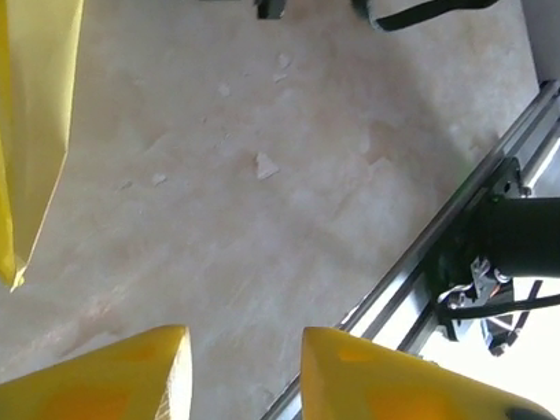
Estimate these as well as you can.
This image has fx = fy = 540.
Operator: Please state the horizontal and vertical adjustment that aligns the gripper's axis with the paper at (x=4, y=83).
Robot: Move the gripper 73 mm left and 20 mm up.
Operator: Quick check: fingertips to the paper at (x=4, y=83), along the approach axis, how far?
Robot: 86 mm in the pointing direction.
